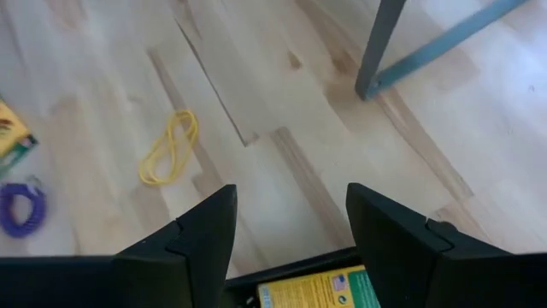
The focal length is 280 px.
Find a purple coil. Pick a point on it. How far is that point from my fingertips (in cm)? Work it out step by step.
Where the fingertips would meet: at (299, 201), depth ≈ 10.9 cm
Purple coil: at (18, 230), depth ≈ 25.1 cm
Ahead = object depth − fingertip depth = 25.1 − 10.9 = 14.2 cm
Right of the fingertips ≈ -24.1 cm
Down from the fingertips ≈ 5.2 cm
Total distance = √(ahead² + right² + down²) = √(14.2² + (-24.1)² + 5.2²) = 28.5 cm
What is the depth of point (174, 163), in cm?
25.9
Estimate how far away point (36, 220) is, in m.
0.25
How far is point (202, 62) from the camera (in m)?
0.28
